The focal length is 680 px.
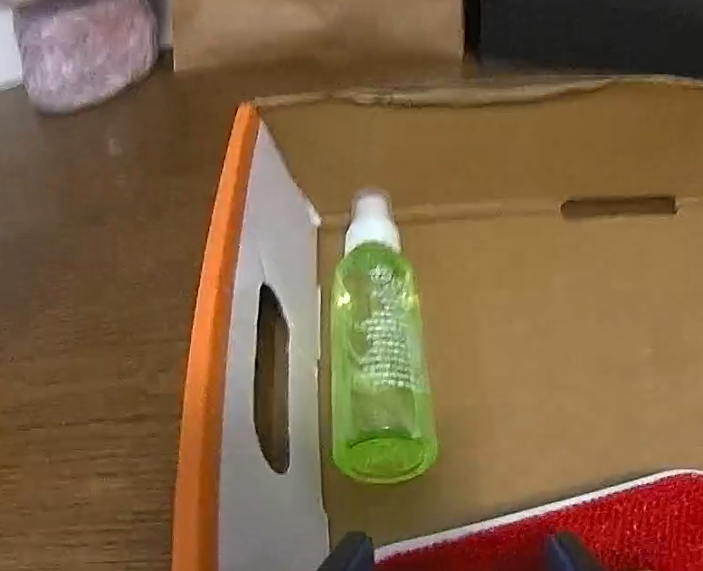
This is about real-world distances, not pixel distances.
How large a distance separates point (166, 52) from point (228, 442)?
0.420 metres

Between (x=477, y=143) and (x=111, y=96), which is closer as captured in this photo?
(x=477, y=143)

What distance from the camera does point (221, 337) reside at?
17.4 cm

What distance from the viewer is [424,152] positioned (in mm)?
284

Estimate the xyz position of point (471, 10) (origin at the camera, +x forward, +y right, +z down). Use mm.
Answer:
(424, 74, -187)

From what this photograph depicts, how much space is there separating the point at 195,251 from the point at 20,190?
6.28 inches

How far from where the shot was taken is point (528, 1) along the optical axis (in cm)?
39.0

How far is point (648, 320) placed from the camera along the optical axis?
24.8 centimetres

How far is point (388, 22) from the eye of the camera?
42.7 cm

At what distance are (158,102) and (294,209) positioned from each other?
0.705 ft

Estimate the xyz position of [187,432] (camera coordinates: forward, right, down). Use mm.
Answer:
(150, -38, 32)

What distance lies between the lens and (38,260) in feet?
1.071

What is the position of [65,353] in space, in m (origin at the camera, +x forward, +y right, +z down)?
(0.276, -0.126, 0.025)

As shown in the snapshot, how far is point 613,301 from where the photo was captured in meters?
0.257

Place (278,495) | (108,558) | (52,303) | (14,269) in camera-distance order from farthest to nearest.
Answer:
(14,269), (52,303), (108,558), (278,495)

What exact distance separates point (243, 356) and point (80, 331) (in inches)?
5.34

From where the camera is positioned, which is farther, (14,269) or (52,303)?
(14,269)

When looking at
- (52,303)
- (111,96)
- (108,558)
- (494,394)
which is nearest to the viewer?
(108,558)

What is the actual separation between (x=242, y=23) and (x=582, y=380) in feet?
1.141

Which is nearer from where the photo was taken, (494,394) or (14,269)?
(494,394)

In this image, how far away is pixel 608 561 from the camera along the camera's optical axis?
152 millimetres

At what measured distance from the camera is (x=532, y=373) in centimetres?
23.6

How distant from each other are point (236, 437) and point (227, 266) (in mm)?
54
